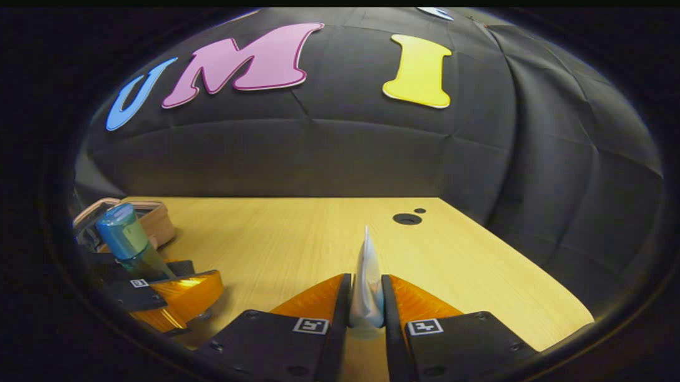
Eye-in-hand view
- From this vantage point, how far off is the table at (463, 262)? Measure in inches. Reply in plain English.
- 9.2 in from the camera.
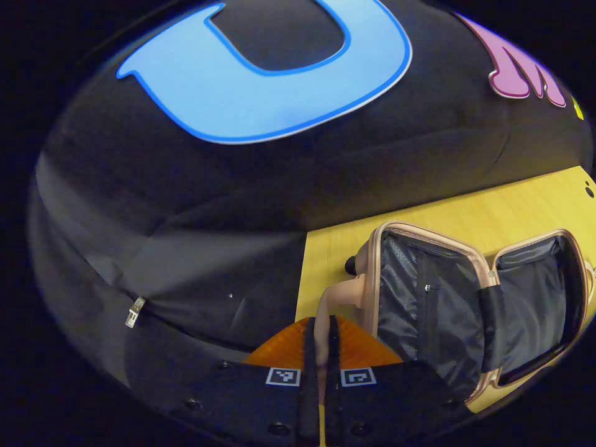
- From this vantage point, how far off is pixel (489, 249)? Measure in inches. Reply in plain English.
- 10.7 in from the camera.
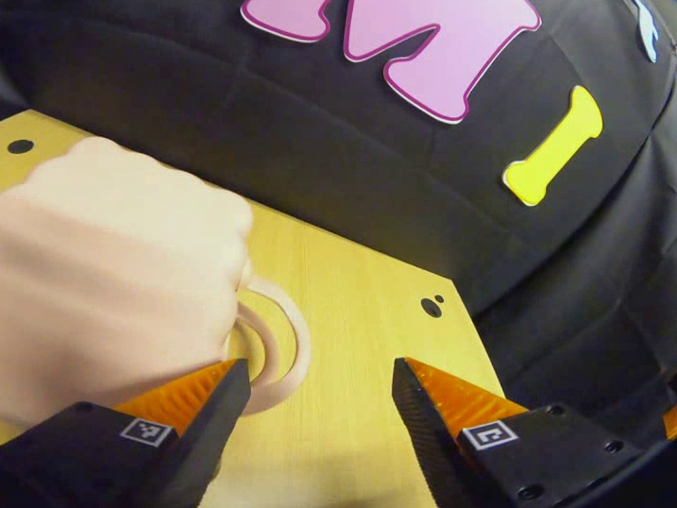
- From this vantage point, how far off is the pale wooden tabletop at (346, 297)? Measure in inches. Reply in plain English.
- 19.5 in from the camera.
